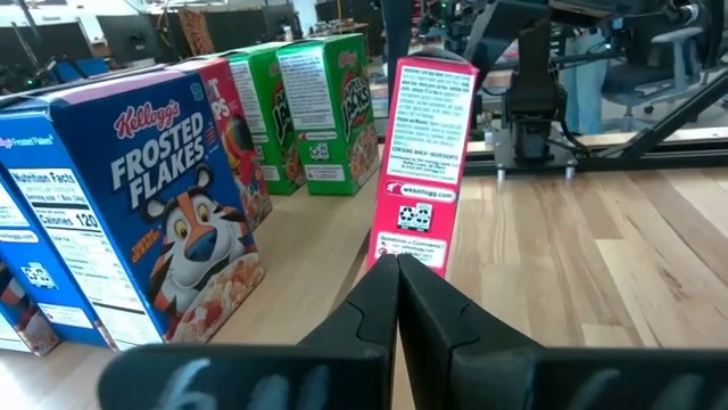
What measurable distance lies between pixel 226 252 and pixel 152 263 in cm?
4.2

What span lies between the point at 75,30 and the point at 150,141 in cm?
441.8

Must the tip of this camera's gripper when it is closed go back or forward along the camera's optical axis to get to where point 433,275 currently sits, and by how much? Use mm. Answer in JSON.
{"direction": "back", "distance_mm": 20}

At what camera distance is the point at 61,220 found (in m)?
0.144

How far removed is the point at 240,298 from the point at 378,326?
16.2 cm

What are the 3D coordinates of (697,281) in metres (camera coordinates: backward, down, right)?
(-0.361, 0.073, 0.328)

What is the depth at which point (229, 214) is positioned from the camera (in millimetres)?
193

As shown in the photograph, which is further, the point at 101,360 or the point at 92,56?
the point at 92,56

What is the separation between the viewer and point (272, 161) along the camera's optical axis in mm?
320

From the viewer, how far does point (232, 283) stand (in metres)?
0.199

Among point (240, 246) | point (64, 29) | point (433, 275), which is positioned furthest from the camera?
point (64, 29)

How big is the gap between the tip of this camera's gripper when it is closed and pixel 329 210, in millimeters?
191

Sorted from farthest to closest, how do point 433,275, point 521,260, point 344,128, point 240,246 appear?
point 521,260, point 344,128, point 240,246, point 433,275

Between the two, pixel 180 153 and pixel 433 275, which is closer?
pixel 433 275

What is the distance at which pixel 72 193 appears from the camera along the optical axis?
134mm

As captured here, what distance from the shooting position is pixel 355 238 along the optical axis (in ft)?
0.828

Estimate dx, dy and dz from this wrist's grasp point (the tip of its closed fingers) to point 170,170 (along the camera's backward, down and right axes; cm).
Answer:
(-4.9, -3.5, -9.5)

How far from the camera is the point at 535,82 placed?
1.852 feet

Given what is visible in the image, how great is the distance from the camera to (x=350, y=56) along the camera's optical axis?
0.952 ft

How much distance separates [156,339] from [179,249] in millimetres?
42

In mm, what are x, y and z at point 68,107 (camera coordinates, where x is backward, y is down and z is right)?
(-124, -34, -102)

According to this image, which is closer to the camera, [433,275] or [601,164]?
[433,275]

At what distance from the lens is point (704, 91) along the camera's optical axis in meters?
0.519

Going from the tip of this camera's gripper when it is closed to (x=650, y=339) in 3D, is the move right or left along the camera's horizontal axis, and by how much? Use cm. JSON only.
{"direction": "right", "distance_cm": 23.3}

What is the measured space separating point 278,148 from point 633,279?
1.241 ft

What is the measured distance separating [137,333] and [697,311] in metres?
0.439

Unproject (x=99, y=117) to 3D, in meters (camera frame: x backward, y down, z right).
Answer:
(-0.131, -0.033, -0.096)
